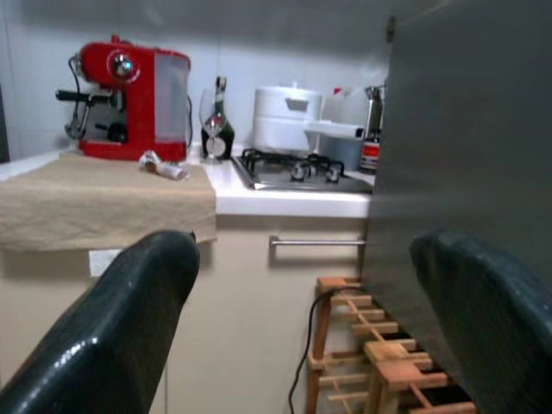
Operator: What is the direct line distance between the spot at pixel x=42, y=179 and the spot at pixel x=25, y=186?
a. 1.1 cm b. 10.3 cm c. 2.3 cm d. 4.9 cm
Robot: d. 4.9 cm
Operator: How big is the depth gap between the spot at pixel x=307, y=219 and the spot at pixel x=25, y=186?
a. 7.2 cm b. 41.3 cm c. 12.9 cm d. 23.1 cm
Robot: c. 12.9 cm
Operator: Along the viewing direction, how far away is the spot at pixel x=262, y=155?
a. 94.6 cm b. 167.7 cm
Robot: a. 94.6 cm
Operator: Find the depth of the spot at pixel x=42, y=179.
a. 12.6 cm b. 58.2 cm c. 124.9 cm d. 27.1 cm
Robot: b. 58.2 cm
Operator: Length of the straight line joining the spot at pixel x=195, y=251 and the spot at pixel x=307, y=219?
a. 100.2 cm b. 57.2 cm c. 175.5 cm
Robot: b. 57.2 cm
Operator: How much distance lies between the spot at pixel x=262, y=155 and the spot at pixel x=347, y=248, point to point?
a. 21.0 cm b. 37.6 cm c. 67.3 cm d. 120.5 cm
Robot: b. 37.6 cm
Operator: Estimate depth: the spot at pixel x=347, y=248.
a. 100.1 cm b. 49.7 cm c. 35.0 cm d. 70.5 cm
Robot: d. 70.5 cm
Operator: What's the depth of the spot at pixel x=348, y=360 in this frame?
a. 75.4 cm b. 213.1 cm c. 126.7 cm
Robot: a. 75.4 cm
